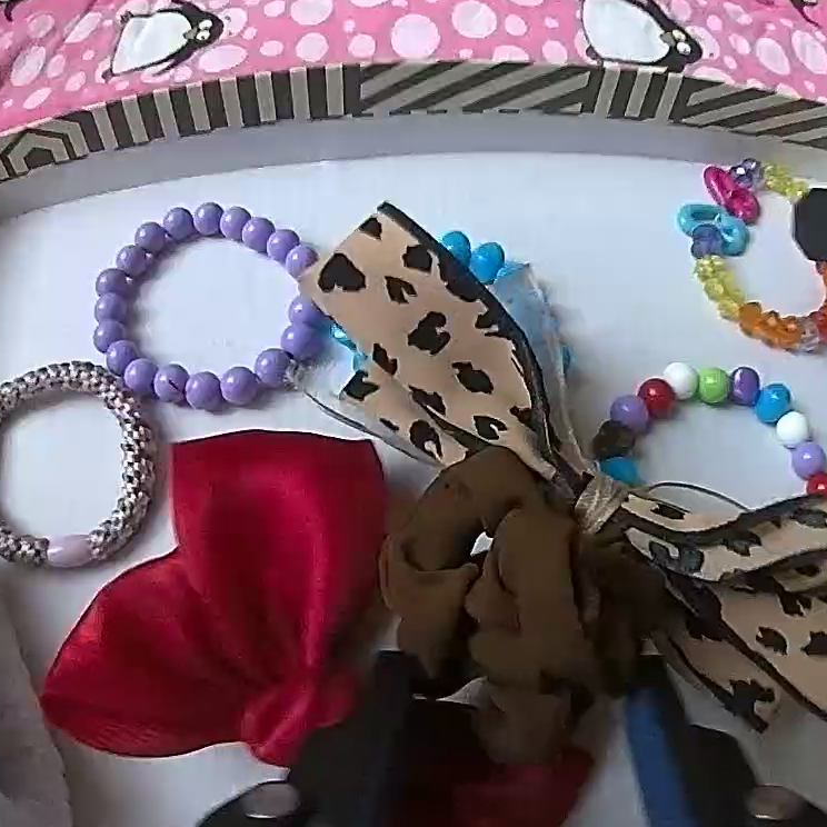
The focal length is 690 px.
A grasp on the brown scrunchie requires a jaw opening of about 1.9 inches.
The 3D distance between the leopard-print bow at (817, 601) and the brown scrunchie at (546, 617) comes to 1.9 inches.
